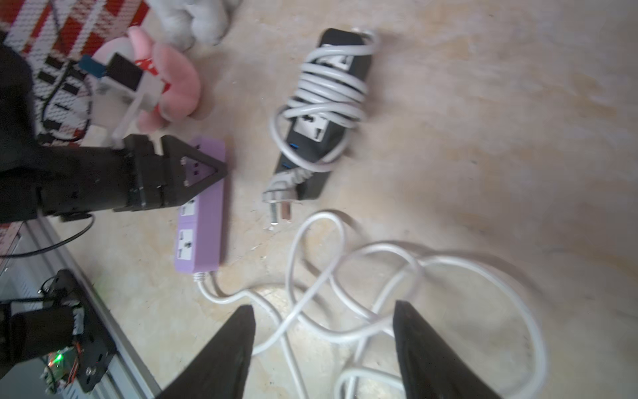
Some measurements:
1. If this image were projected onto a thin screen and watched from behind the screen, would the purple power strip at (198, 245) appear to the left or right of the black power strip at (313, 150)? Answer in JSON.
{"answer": "right"}
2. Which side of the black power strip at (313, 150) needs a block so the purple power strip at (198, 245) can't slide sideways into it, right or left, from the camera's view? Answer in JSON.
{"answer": "left"}
